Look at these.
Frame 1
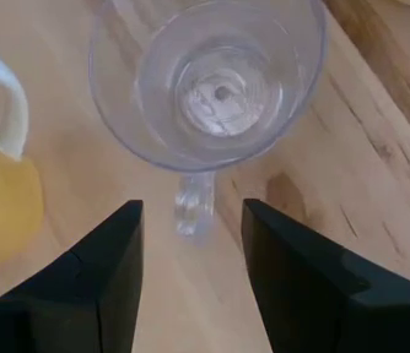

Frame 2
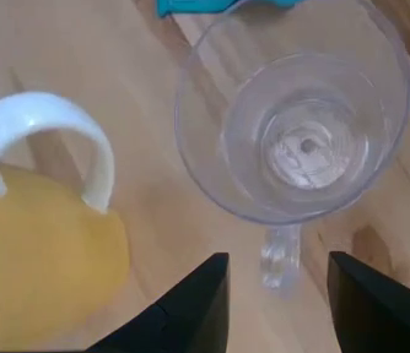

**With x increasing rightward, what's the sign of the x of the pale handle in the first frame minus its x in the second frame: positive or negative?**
negative

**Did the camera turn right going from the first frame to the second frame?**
no

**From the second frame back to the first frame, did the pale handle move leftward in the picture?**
yes

